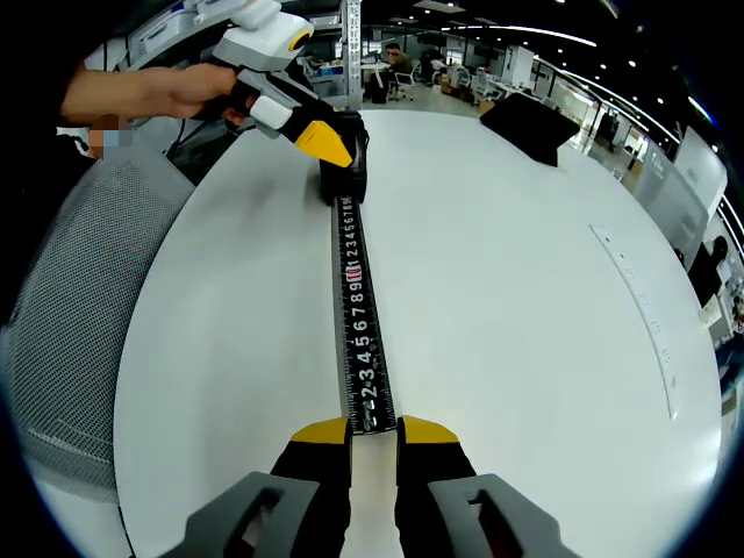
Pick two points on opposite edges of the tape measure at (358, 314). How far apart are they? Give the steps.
Physical span ≈ 2.5 cm
Edges: (336, 318), (376, 311)
Apparent span = √((376 − 336)² + (318 − 311)²) = 41 px
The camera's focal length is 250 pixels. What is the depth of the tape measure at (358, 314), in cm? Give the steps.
Depth = focal length × physical span ÷ apparent span = 250 × 2.5 ÷ 41 = 15.2 cm
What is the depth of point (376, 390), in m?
0.120
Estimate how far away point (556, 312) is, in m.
0.164
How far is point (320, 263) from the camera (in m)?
0.186
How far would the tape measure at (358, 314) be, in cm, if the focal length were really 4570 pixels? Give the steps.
Depth = focal length × physical span ÷ apparent span = 4570 × 2.5 ÷ 41 = 278.7 cm
